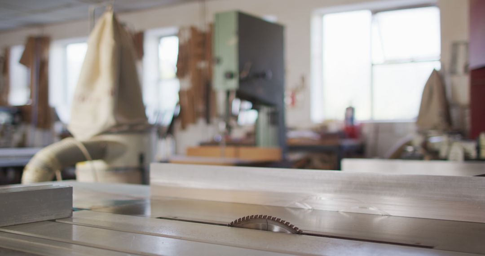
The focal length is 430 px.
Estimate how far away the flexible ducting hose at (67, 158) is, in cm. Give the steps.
Edges: (21, 178), (105, 142)
Physical size ≈ 41.5 cm
Size in the image = sqrt((105 - 21)^2 + (178 - 142)^2) = 91 px
Distance = focal length * physical size / size in the image = 430 * 41.5 / 91 = 196.1 cm
